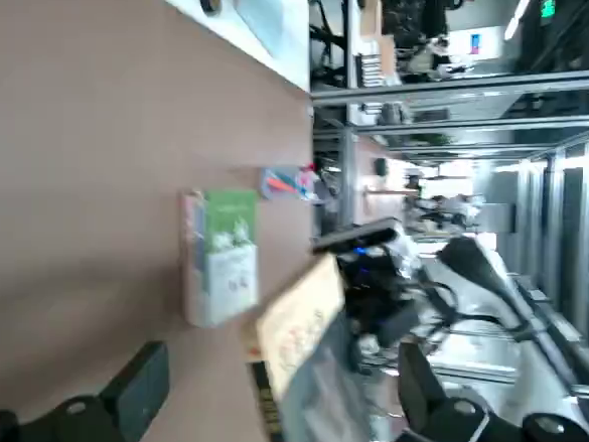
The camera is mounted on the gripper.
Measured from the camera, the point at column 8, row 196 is 40.2 centimeters away.
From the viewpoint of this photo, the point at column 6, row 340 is 40.3 centimeters away.
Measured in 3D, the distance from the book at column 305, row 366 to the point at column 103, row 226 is 35.0 centimeters.
